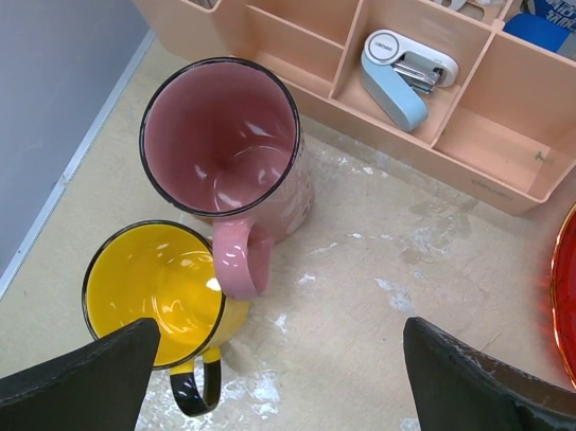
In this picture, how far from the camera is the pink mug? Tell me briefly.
28.4 centimetres.
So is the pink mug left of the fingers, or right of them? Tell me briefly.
Left, I think.
